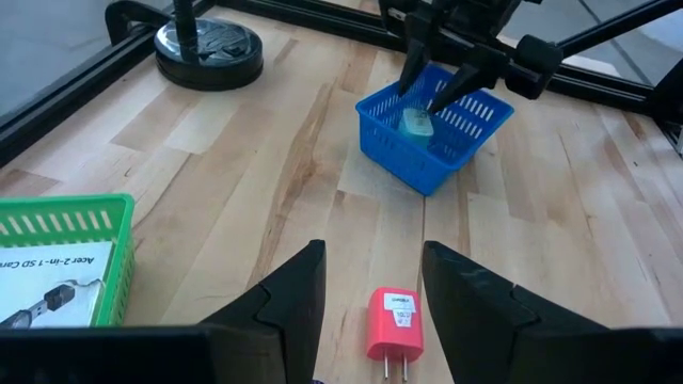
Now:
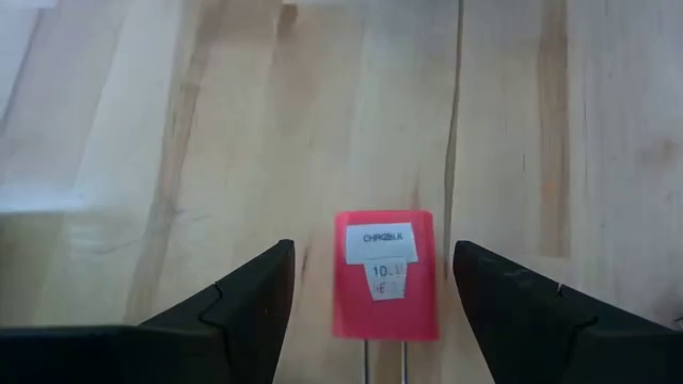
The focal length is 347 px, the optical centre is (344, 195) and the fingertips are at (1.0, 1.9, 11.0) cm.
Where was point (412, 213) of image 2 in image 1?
[412, 292]
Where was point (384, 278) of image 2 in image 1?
[401, 317]
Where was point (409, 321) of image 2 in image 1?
[412, 337]
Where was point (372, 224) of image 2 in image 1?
[395, 294]
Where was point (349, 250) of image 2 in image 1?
[385, 303]
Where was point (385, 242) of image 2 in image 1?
[401, 302]
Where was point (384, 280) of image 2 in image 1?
[402, 318]
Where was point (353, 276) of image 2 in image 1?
[388, 315]
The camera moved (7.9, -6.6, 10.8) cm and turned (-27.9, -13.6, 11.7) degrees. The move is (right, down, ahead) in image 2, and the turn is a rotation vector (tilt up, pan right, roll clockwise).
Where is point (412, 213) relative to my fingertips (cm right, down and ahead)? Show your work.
Same point in image 1: (412, 292)
Lens distortion: small
Corrected for the turn = (412, 292) rotated by (27.9, 13.6, -11.7) degrees = (506, 94)
Parallax in y = 94 - 213 = -119 px
Pixels from centre = 94 - 195 = -101 px
Depth = (focal length × move down - pixels from centre × move ahead) / parallax = (347 × (-6.6) - (-101) × 10.8) / (-119) = (-2290.2 - (-1090.8)) / (-119) = -1199.4 / (-119) = 10.1 cm
Right of the camera = (x - centre x) × depth / focal length = (412 - 344) × 10.1 / 347 = 2.0 cm
Down from the camera = (y - centre y) × depth / focal length = (213 - 195) × 10.1 / 347 = 0.5 cm
Offset = (right, down, depth) - fingertips = (2.0, 0.5, 10.1) - (1.0, 1.9, 11.0) = (1.0, -1.4, -0.9) cm
Would the fingertips close on that exact spot? maybe
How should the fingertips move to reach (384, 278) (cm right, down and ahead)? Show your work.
Same point in image 1: (401, 317)
Lens distortion: small
Corrected for the turn = (401, 317) rotated by (27.9, 13.6, -11.7) degrees = (495, 122)
Parallax in y = 122 - 278 = -156 px
Pixels from centre = 122 - 195 = -73 px
Depth = (focal length × move down - pixels from centre × move ahead) / parallax = (347 × (-6.6) - (-73) × 10.8) / (-156) = (-2290.2 - (-788.4)) / (-156) = -1501.8 / (-156) = 9.6 cm
Right of the camera = (x - centre x) × depth / focal length = (384 - 344) × 9.6 / 347 = 1.1 cm
Down from the camera = (y - centre y) × depth / focal length = (278 - 195) × 9.6 / 347 = 2.3 cm
Offset = (right, down, depth) - fingertips = (1.1, 2.3, 9.6) - (1.0, 1.9, 11.0) = (0.1, 0.4, -1.4) cm
Would the fingertips close on that exact spot? yes
